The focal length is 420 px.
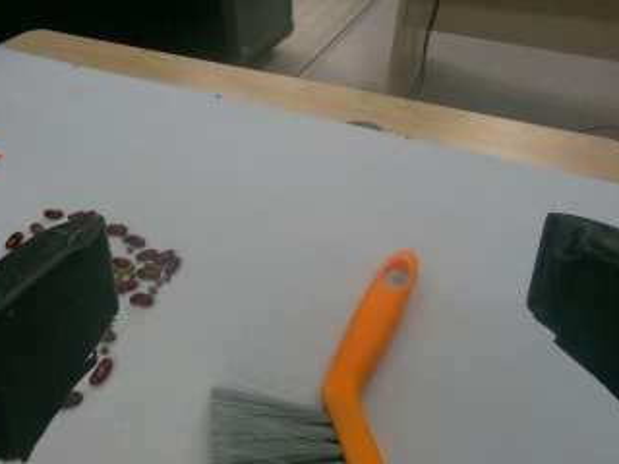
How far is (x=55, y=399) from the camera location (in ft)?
0.207

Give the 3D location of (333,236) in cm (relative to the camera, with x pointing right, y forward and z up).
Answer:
(1.7, 30.6, -0.4)

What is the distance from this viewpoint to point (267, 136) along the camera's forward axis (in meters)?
0.393

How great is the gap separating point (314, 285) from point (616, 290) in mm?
212

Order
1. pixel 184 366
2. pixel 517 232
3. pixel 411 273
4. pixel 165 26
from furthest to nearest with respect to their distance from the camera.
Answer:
pixel 165 26 → pixel 517 232 → pixel 411 273 → pixel 184 366

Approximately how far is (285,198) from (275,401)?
162 mm

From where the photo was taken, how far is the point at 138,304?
0.863 ft

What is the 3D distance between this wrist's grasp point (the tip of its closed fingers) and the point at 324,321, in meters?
0.153

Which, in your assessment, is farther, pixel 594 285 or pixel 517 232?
pixel 517 232

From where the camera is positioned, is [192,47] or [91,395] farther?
[192,47]

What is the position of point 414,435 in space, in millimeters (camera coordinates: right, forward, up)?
(53, 213, -103)

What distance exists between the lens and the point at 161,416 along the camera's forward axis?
21.7 cm

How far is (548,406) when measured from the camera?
0.736ft

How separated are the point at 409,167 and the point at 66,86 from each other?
1.263 feet

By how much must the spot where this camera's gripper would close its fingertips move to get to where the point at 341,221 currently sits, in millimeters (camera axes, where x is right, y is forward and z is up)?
(20, 204, 14)

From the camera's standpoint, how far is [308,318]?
25.9cm

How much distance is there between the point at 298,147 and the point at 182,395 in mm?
234

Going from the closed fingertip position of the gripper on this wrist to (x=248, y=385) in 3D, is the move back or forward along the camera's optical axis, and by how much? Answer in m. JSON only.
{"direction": "forward", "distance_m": 0.117}

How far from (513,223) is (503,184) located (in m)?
0.045

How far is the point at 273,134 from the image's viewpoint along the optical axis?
1.300 feet

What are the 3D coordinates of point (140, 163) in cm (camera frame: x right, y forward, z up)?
(-14.9, 36.4, 6.0)

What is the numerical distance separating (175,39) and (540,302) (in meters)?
1.622

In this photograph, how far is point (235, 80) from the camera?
0.499m

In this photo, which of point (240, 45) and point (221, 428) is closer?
point (221, 428)

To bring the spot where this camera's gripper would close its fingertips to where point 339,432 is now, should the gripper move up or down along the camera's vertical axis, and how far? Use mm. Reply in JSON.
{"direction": "down", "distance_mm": 87}

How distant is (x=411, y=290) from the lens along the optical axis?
0.260 meters

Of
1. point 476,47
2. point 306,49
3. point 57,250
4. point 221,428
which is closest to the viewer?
point 57,250
